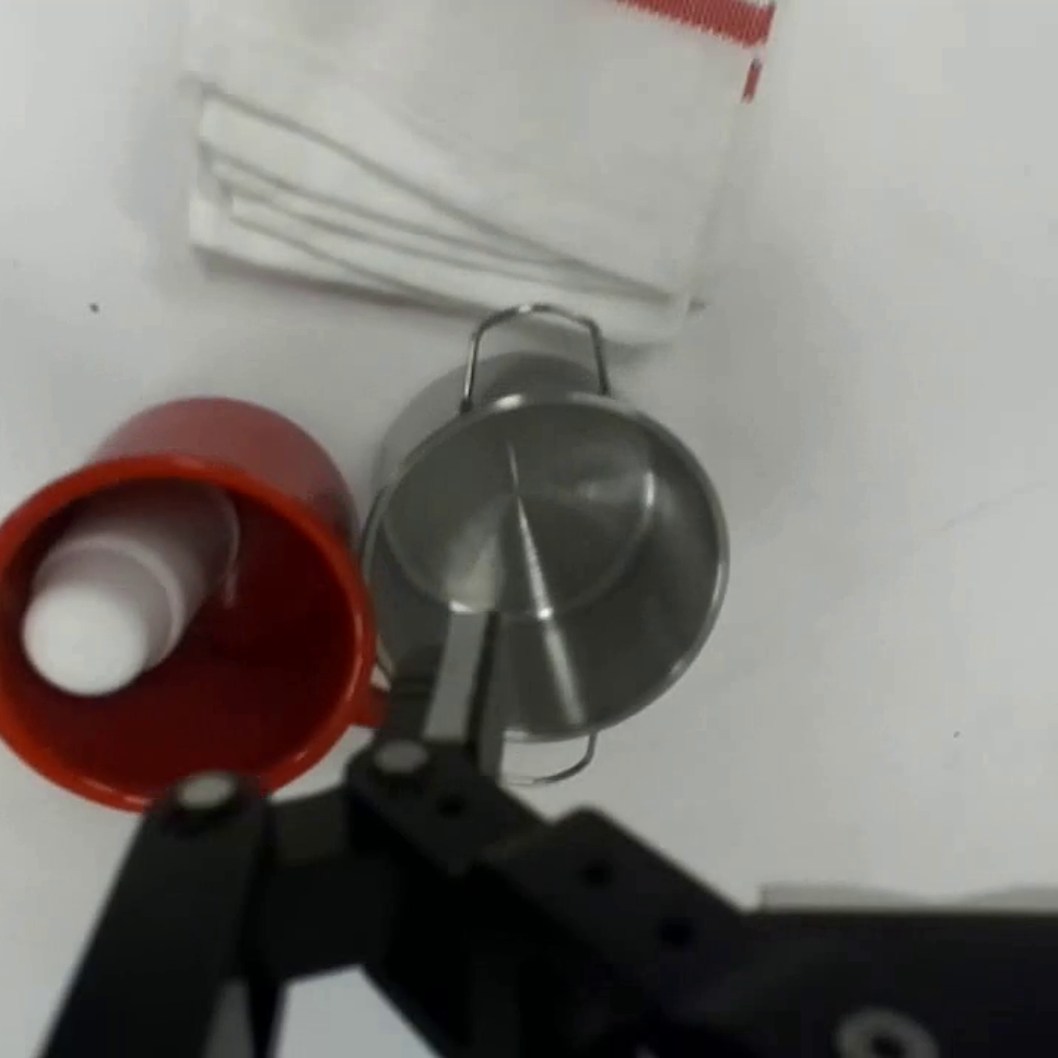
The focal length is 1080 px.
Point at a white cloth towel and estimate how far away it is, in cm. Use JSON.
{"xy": [462, 149], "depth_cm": 29.2}
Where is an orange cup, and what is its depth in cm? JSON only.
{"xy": [246, 703], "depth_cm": 28.4}
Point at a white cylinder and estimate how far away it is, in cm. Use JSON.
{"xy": [135, 567], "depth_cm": 23.3}
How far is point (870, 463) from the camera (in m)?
0.356
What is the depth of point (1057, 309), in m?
0.347
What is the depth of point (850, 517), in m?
0.362
